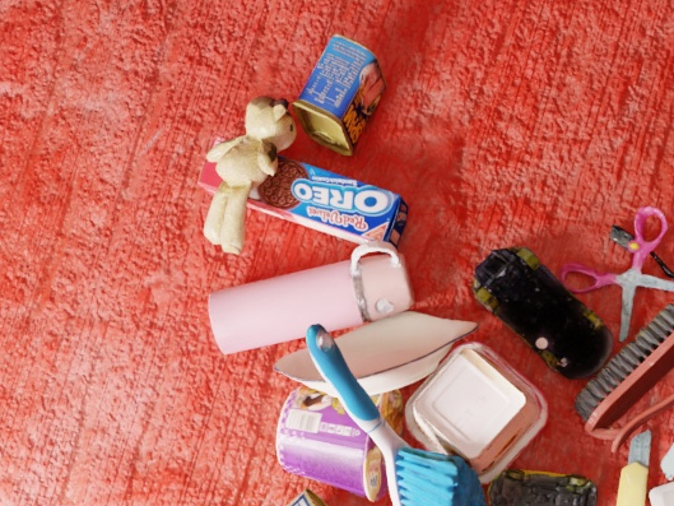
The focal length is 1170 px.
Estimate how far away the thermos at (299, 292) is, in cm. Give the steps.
Edge pixels: (212, 333), (407, 270)
Actual size across the view ≈ 20.1 cm
Size in pixels = √((407 − 212)² + (333 − 270)²) = 205 px
Distance = focal length × actual size / size in pixels = 1170 × 20.1 / 205 = 114.7 cm
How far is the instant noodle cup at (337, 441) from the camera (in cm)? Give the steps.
Edge pixels: (276, 428), (400, 428)
Actual size across the view ≈ 11.9 cm
Size in pixels = 400 − 276 = 124 px
Distance = focal length × actual size / size in pixels = 1170 × 11.9 / 124 = 112.3 cm
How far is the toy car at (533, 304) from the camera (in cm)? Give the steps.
Edge pixels: (486, 257), (599, 368)
Actual size across the view ≈ 15.4 cm
Size in pixels = √((599 − 486)² + (368 − 257)²) = 158 px
Distance = focal length × actual size / size in pixels = 1170 × 15.4 / 158 = 114.0 cm
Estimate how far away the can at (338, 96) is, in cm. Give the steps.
Edge pixels: (365, 47), (315, 141)
Actual size across the view ≈ 10.6 cm
Size in pixels = √((365 − 315)² + (141 − 47)²) = 106 px
Distance = focal length × actual size / size in pixels = 1170 × 10.6 / 106 = 117.0 cm
